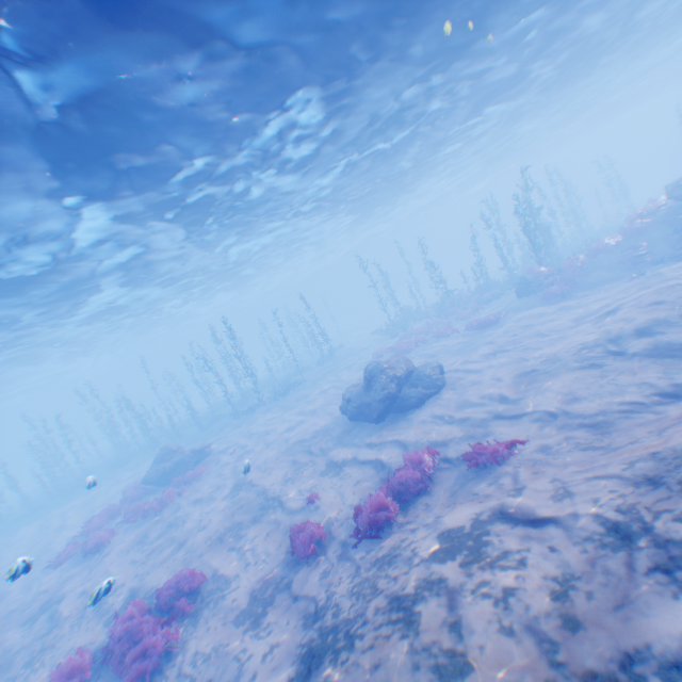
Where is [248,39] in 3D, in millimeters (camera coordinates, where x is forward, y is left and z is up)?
(8836, 2388, 7800)

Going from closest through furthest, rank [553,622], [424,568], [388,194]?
[553,622] → [424,568] → [388,194]

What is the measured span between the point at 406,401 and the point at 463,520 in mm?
8527

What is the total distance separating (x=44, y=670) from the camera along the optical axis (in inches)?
364

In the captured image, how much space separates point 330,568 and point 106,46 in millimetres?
12609

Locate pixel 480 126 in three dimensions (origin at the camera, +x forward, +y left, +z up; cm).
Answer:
(2562, -1045, 1614)

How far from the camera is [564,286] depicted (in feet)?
66.8

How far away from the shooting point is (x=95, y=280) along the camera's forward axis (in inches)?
806

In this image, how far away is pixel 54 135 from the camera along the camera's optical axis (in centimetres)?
898

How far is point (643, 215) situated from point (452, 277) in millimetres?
41070

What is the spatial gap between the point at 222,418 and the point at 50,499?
57.6ft

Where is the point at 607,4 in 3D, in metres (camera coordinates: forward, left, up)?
(16.00, -12.52, 15.77)

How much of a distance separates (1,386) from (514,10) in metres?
55.8

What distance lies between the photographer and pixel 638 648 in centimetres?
312

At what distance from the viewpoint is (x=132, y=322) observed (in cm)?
3797

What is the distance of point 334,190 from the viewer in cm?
2455

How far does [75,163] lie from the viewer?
10.3 metres

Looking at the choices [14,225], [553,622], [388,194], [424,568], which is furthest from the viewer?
[388,194]

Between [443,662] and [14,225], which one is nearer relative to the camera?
[443,662]

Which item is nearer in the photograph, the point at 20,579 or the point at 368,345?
the point at 20,579

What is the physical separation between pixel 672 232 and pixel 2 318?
36.7m

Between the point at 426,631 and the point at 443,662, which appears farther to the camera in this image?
the point at 426,631

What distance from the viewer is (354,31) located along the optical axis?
33.6 feet
